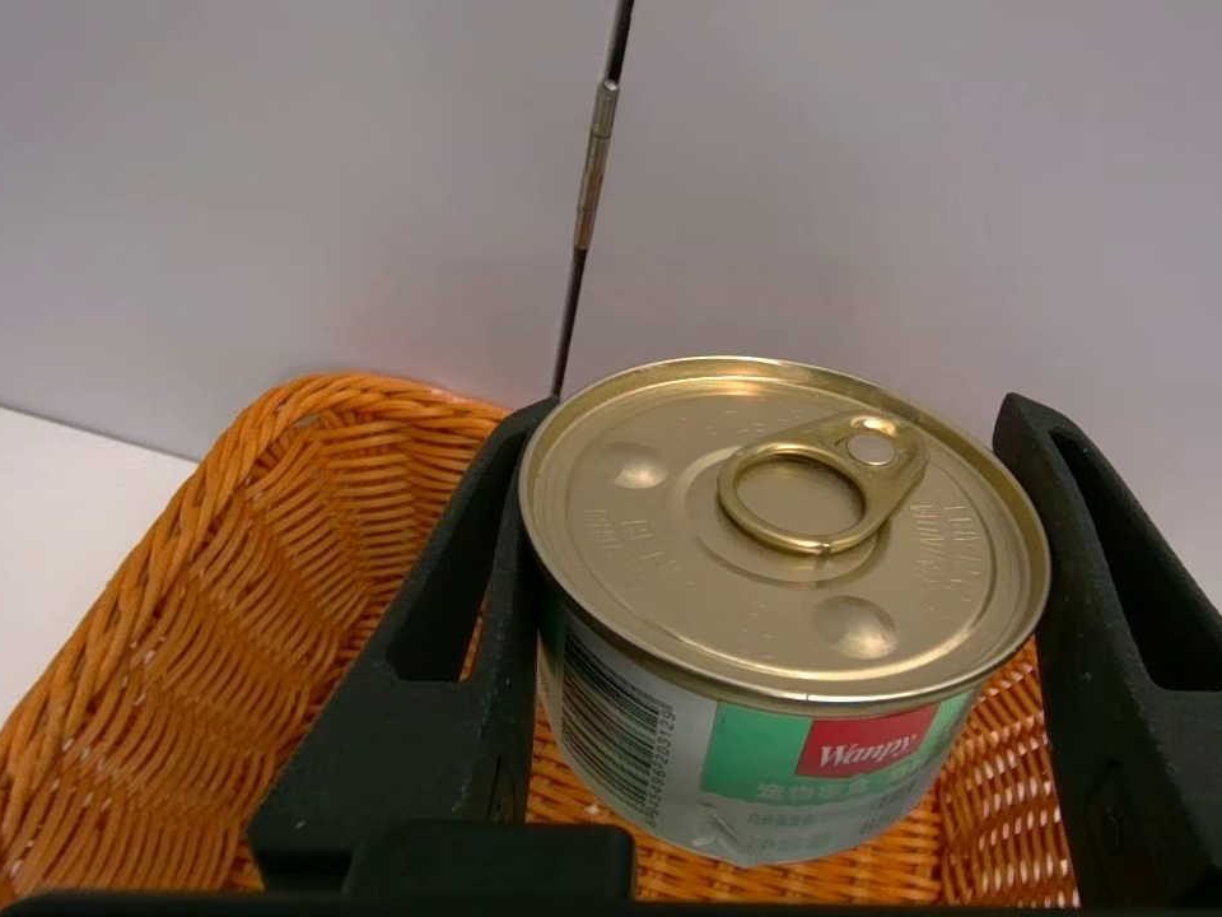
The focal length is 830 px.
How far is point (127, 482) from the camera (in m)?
0.314
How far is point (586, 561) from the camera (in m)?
0.090
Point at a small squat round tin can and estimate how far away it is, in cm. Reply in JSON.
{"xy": [789, 539], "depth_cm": 9.2}
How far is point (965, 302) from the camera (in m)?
0.212
